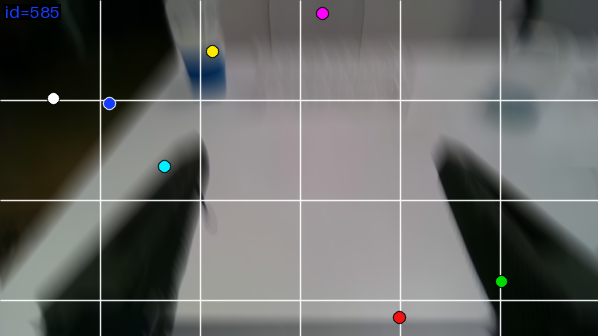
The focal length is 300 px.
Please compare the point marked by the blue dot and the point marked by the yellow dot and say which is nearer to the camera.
the point marked by the yellow dot
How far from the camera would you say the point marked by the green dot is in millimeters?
81 millimetres
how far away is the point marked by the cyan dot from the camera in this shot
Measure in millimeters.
381 millimetres
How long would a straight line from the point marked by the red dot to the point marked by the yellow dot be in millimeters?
442 millimetres
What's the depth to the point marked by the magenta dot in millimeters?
1269 millimetres
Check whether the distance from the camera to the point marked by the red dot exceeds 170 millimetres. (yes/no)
yes
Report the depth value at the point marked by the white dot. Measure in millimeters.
2139 millimetres
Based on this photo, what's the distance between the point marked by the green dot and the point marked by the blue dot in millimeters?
2420 millimetres
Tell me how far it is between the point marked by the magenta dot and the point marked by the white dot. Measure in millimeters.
2043 millimetres
